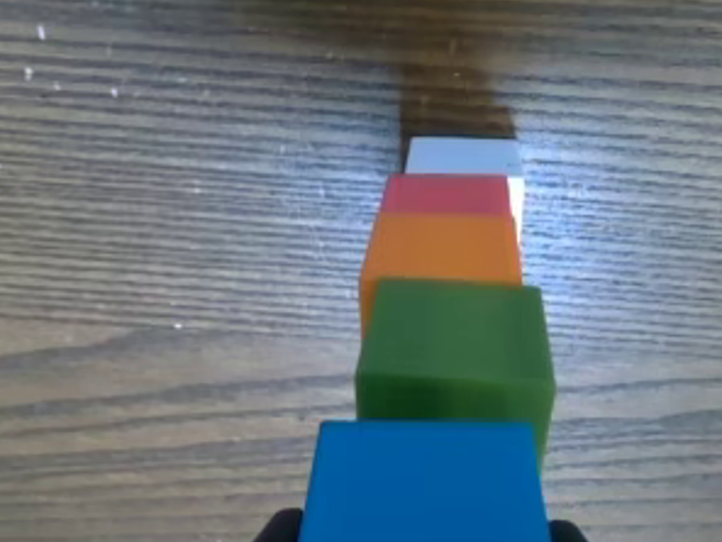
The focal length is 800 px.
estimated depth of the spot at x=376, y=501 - 8.3 centimeters
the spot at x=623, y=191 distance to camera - 19.4 centimeters
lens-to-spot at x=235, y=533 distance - 26.1 centimeters
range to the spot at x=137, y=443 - 24.8 centimeters
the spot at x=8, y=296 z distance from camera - 22.8 centimeters
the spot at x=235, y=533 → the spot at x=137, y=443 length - 4.5 centimeters
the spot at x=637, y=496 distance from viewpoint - 23.6 centimeters
